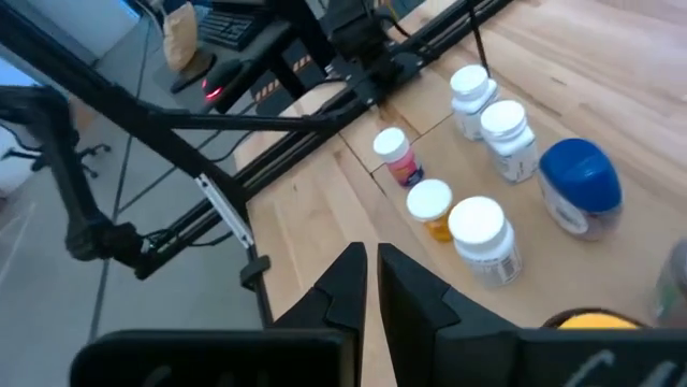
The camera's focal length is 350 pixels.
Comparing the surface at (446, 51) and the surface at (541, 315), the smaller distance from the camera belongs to the surface at (541, 315).
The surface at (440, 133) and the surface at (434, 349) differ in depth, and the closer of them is the surface at (434, 349).
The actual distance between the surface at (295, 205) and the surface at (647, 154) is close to 47.6 centimetres.
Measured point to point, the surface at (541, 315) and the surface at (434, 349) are 30.1 centimetres apart.
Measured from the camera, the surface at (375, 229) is 49.8 centimetres away.
